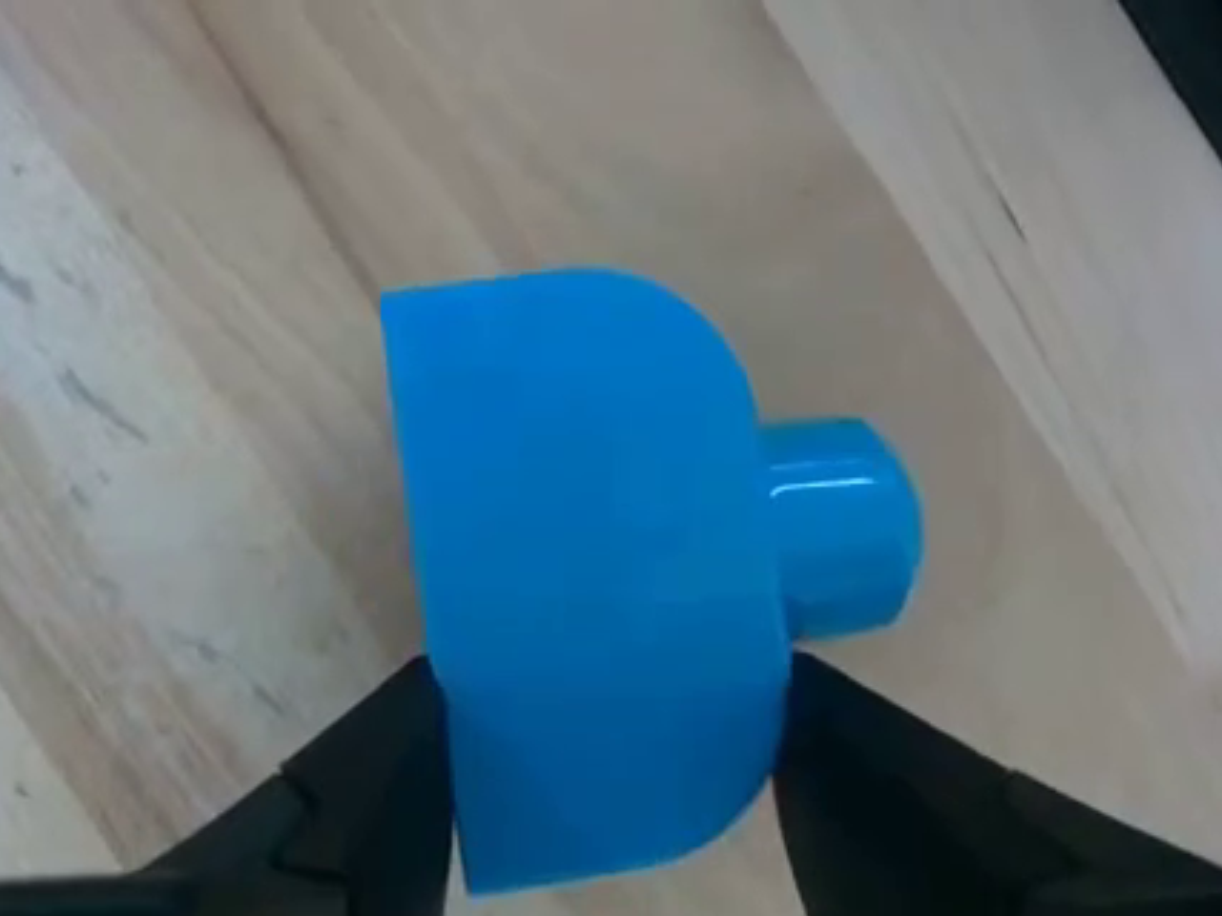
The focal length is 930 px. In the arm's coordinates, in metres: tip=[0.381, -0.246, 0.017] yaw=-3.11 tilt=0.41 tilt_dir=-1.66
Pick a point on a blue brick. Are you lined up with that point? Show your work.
Blue brick: pixel (590, 559)
Where the gripper would land: (611, 686)
Offset right in the image ≈ -0.005 m
Offset up in the image ≈ 0.014 m
Image right, in the arm's axes = (cos(yaw), sin(yaw)) = (cos(-3.11), sin(-3.11)) = (-1.000, -0.032)
Image up, in the arm's axes = (-sin(yaw), cos(yaw)) = (0.032, -1.000)
Move = offset right · image right + offset up · image up = -0.005 · (-1.000, -0.032) + 0.014 · (0.032, -1.000) = (0.005, -0.014) m
Target = tip + move = (0.381, -0.246) + (0.005, -0.014) = (0.386, -0.260) m
Length of the move = √(0.005² + (-0.014)²) = 0.015 m
Lined up (within 0.02 m)? 0.015 < 0.02, so yes
